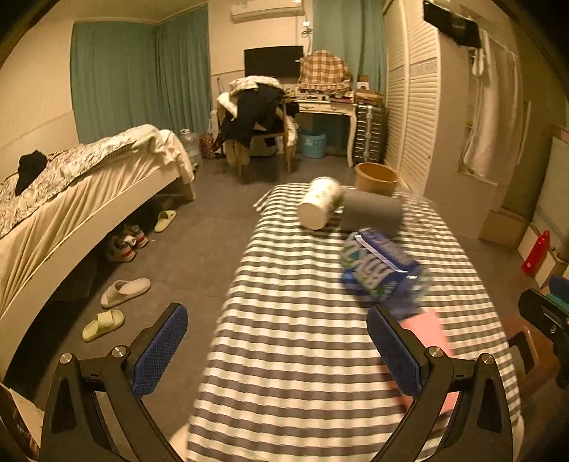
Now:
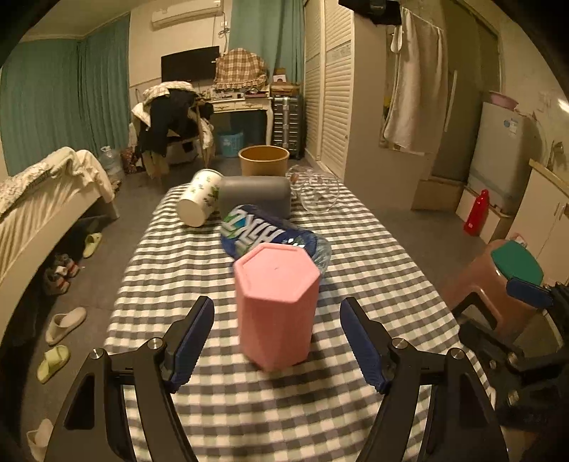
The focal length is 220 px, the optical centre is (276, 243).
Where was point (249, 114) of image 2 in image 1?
[332, 117]
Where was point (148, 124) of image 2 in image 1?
[234, 115]
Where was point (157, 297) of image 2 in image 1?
[282, 291]
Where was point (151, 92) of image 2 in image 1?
[238, 83]
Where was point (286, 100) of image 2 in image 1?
[370, 108]
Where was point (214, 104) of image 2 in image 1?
[299, 103]
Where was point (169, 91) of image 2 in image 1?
[257, 85]
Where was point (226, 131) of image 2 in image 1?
[307, 131]
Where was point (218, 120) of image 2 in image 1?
[301, 119]
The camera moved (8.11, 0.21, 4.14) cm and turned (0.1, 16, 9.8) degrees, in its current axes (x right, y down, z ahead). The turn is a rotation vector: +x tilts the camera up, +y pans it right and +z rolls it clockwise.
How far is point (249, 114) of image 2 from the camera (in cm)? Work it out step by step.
In image 1: (332, 117)
Lens distortion: too large to triangulate
Estimated depth ≈ 219.8 cm
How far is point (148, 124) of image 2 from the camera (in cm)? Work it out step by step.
In image 1: (234, 115)
Lens distortion: too large to triangulate
Estimated depth ≈ 124.4 cm
